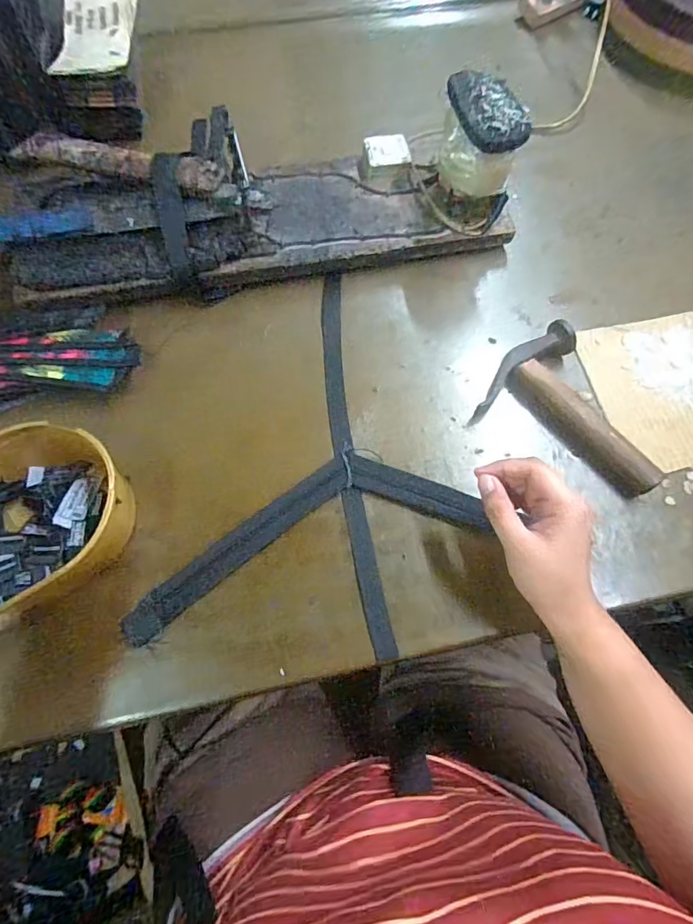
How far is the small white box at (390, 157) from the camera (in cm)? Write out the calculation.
Edge pixels: (362, 154), (410, 154)
True span ≈ 5.3 cm
Span in the image = 410 − 362 = 48 px
Focal length ≈ 480 px
Distance from the camera = focal length × true span ÷ span in the image = 480 × 5.3 ÷ 48 = 53.0 cm
